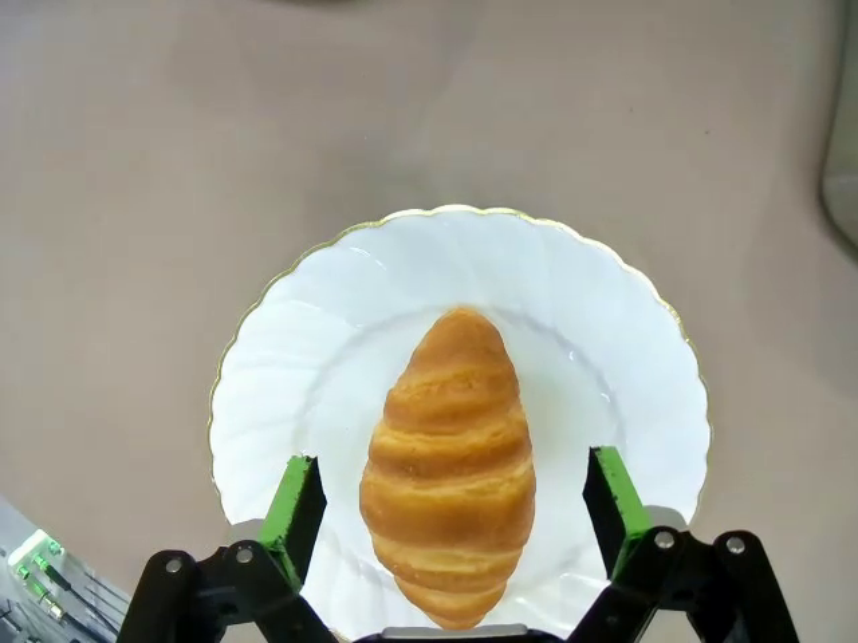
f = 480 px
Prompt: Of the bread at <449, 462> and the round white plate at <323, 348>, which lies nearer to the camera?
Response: the bread

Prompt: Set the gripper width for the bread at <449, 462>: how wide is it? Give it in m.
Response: 0.065 m

